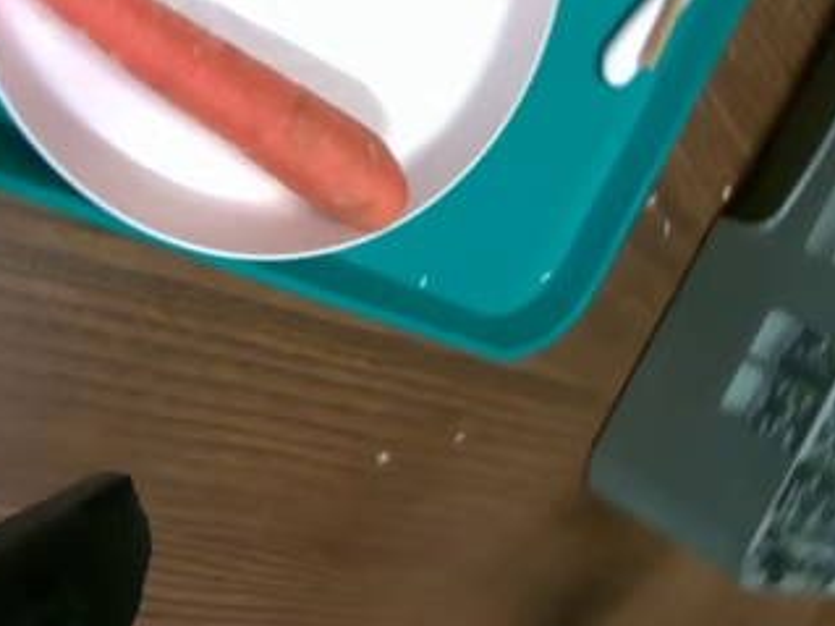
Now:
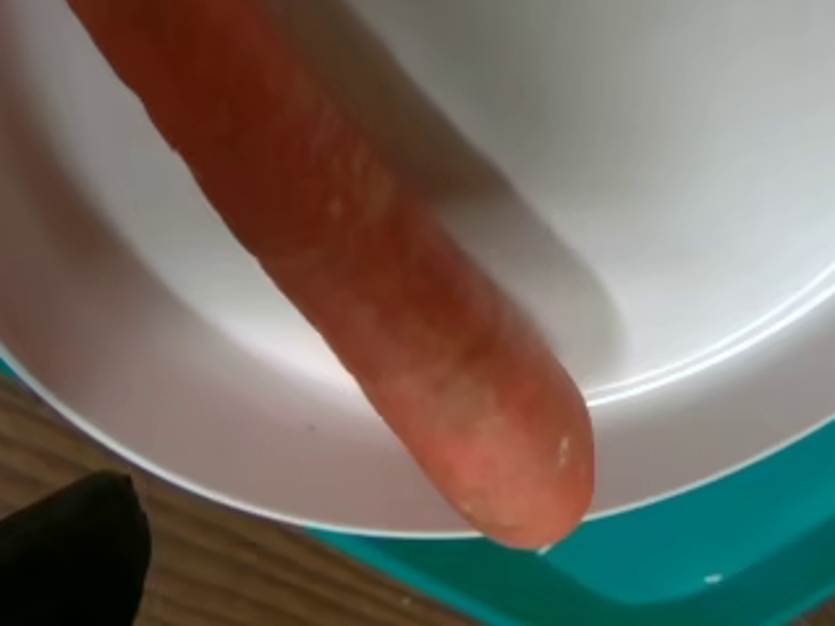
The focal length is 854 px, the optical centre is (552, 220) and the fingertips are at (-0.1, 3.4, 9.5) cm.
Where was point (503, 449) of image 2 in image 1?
[338, 153]
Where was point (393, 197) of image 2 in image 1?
[223, 43]
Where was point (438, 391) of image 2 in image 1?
[289, 133]
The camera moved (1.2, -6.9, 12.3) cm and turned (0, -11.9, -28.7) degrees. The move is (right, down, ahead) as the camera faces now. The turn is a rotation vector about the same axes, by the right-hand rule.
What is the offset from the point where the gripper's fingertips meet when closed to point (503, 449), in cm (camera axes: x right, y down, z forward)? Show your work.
Match in image 1: (338, 153)
Lens distortion: small
Corrected for the turn = (338, 153) rotated by (0, 11.9, 28.7) degrees = (569, 105)
Shift in y = 105 - 449 = -344 px
Pixels from centre = 105 - 220 = -115 px
Depth = (focal length · move down - pixels from centre · move ahead) / shift = (854 · (-6.9) - (-115) · 12.3) / (-344) = (-5892.6 - (-1414.5)) / (-344) = -4478.1 / (-344) = 13.0 cm
Right of the camera = (x - centre x) · depth / focal length = (503 - 552) · 13.0 / 854 = -0.7 cm
Down from the camera = (y - centre y) · depth / focal length = (449 - 220) · 13.0 / 854 = 3.5 cm
Offset = (right, down, depth) - fingertips = (-0.7, 3.5, 13.0) - (-0.1, 3.4, 9.5) = (-0.6, 0.1, 3.5) cm
Is that point where the fingertips would close? no
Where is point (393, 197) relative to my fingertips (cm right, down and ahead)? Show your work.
Match in image 1: (223, 43)
Lens distortion: small
Corrected for the turn = (223, 43) rotated by (0, 11.9, 28.7) degrees = (525, -37)
Shift in y = -37 - 197 = -234 px
Pixels from centre = -37 - 220 = -257 px
Depth = (focal length · move down - pixels from centre · move ahead) / shift = (854 · (-6.9) - (-257) · 12.3) / (-234) = (-5892.6 - (-3161.1)) / (-234) = -2731.5 / (-234) = 11.7 cm
Right of the camera = (x - centre x) · depth / focal length = (393 - 552) · 11.7 / 854 = -2.2 cm
Down from the camera = (y - centre y) · depth / focal length = (197 - 220) · 11.7 / 854 = -0.3 cm
Offset = (right, down, depth) - fingertips = (-2.2, -0.3, 11.7) - (-0.1, 3.4, 9.5) = (-2.1, -3.7, 2.2) cm
Is that point where the fingertips would close? no
